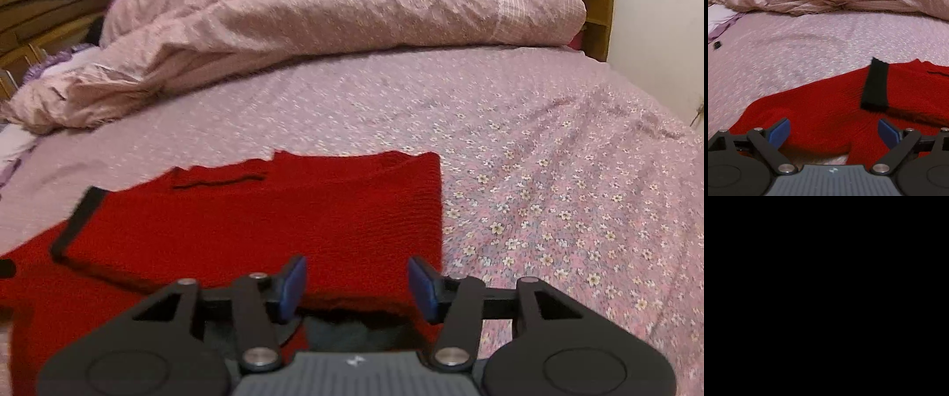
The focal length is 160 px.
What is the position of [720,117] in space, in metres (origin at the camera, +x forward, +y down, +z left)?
(0.246, 0.040, 0.198)

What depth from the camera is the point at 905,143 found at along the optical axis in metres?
0.08

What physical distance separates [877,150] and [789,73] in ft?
0.74

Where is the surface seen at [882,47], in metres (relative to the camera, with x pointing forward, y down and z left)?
(0.381, -0.128, -0.138)

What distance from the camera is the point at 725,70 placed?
342 millimetres

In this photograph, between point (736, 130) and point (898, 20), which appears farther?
point (898, 20)

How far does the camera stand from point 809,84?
27.7 cm

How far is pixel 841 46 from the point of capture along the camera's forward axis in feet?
1.26

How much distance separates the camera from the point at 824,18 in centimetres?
52.7

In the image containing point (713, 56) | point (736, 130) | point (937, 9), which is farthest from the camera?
point (937, 9)

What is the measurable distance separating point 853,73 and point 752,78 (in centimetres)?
21.2

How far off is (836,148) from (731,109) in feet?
0.67

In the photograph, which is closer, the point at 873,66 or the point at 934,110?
the point at 934,110

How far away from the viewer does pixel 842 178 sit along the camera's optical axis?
5.7cm

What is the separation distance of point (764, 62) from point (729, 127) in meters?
0.18

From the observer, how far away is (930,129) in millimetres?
207

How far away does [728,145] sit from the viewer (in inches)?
2.93

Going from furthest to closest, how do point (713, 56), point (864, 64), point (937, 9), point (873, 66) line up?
point (937, 9), point (713, 56), point (864, 64), point (873, 66)

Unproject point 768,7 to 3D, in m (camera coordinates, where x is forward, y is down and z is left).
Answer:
(0.595, -0.394, 0.273)

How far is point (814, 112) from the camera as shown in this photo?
23.2 cm

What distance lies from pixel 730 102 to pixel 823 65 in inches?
8.11

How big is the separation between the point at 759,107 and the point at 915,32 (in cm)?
50.4

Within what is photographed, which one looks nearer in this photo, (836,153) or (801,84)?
(836,153)
